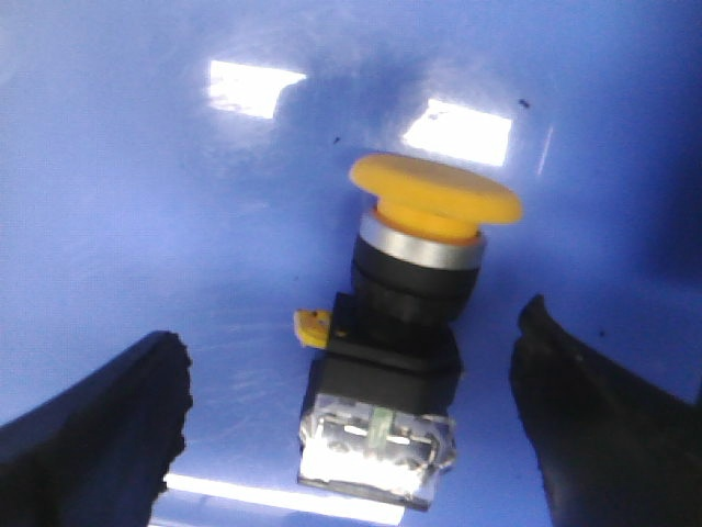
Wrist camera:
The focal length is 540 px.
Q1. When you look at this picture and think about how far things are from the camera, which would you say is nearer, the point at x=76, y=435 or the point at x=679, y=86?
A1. point at x=76, y=435

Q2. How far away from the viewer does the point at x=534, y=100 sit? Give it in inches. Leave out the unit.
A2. 5

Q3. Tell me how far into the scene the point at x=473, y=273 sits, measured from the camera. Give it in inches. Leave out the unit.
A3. 5

